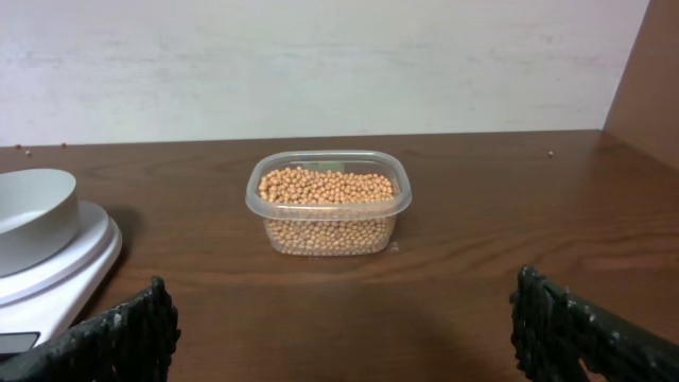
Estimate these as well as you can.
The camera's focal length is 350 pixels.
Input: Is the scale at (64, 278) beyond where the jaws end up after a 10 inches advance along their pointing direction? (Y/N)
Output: N.
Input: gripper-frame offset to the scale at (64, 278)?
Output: 9.3 inches to the left, 4.8 inches down and 6.4 inches forward.
